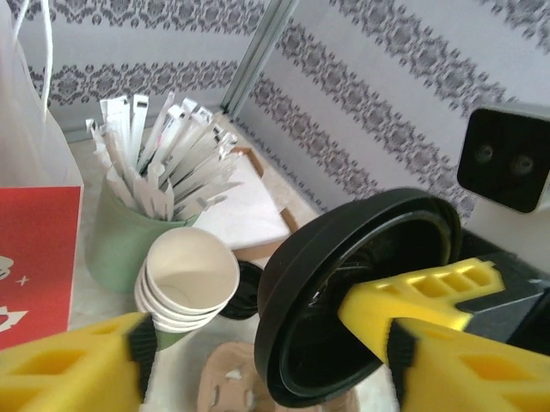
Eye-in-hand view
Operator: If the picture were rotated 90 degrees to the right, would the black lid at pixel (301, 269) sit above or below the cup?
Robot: Below.
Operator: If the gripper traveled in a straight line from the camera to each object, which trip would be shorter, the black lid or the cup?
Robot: The black lid.
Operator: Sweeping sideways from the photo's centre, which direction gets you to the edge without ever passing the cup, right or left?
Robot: Right.
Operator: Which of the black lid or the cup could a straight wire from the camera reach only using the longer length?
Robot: The cup.
